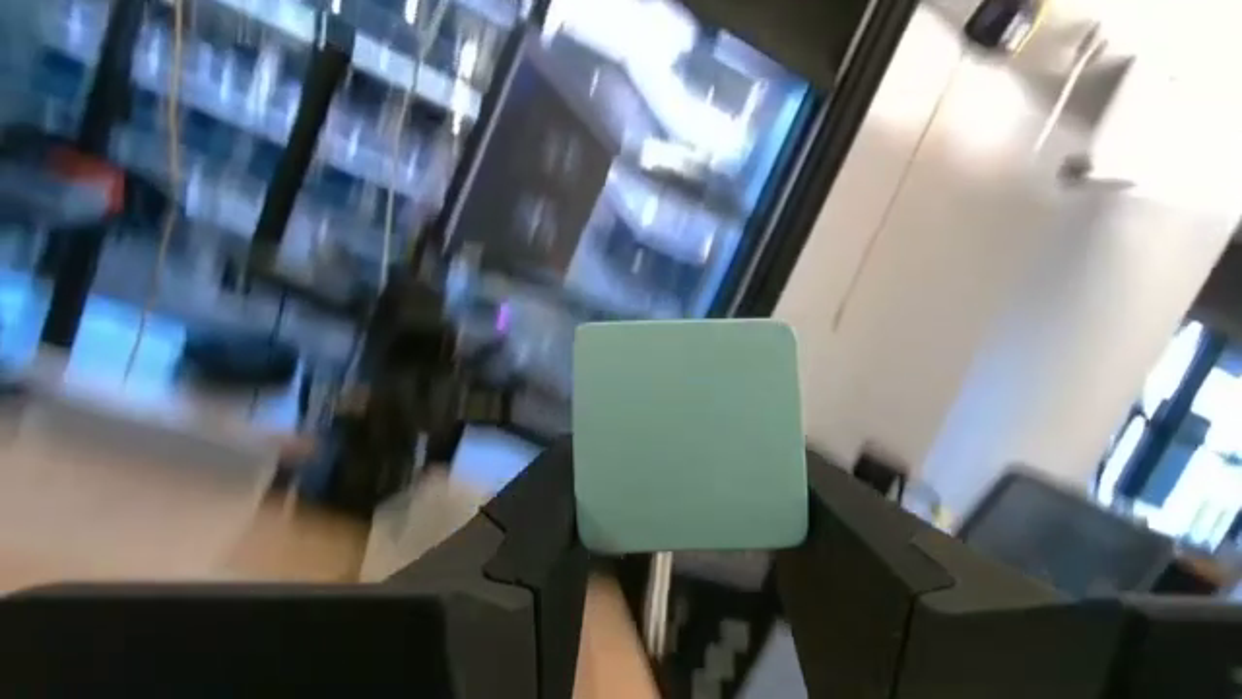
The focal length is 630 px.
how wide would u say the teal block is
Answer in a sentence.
My estimate is 3.0cm.
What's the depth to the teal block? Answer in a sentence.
It's roughly 8.3cm from the lens.
